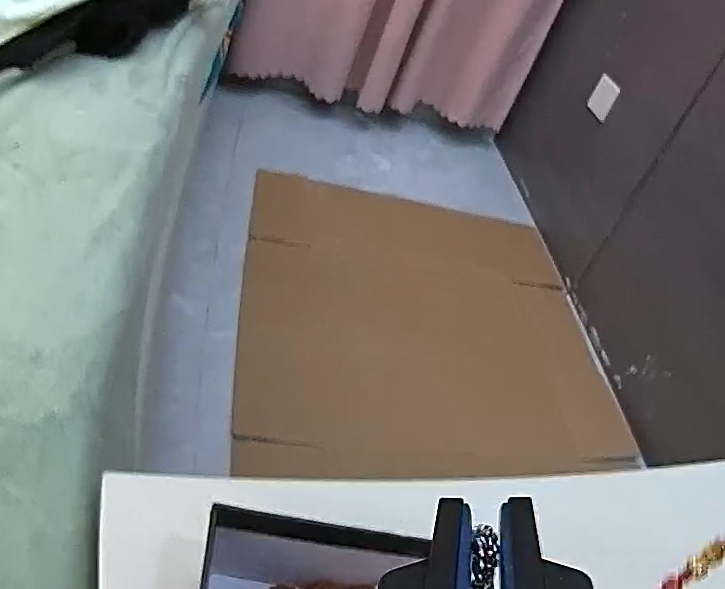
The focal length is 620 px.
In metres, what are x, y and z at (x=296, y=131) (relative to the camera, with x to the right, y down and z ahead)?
(-0.171, -0.400, 1.483)

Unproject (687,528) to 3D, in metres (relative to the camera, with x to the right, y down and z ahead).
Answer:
(0.191, 0.139, 0.312)

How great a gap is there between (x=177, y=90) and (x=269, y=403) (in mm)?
463

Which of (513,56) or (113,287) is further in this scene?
(513,56)

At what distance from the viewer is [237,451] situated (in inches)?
31.23

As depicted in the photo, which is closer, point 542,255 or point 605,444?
point 605,444

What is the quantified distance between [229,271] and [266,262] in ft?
0.25

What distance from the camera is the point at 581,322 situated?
1216mm

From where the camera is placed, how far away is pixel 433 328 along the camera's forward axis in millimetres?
1077

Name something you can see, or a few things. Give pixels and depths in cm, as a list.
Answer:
- smooth white table [147, 562]: 22.8 cm

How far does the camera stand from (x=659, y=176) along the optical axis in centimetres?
104.5

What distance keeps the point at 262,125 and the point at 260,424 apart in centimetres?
86.8

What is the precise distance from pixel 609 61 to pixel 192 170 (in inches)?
37.03

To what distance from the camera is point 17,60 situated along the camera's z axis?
48.3 cm

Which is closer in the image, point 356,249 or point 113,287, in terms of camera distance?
point 113,287

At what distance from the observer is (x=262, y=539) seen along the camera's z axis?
20.8 cm

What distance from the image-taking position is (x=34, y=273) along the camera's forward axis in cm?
33.3

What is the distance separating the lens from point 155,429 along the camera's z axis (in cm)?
78.2
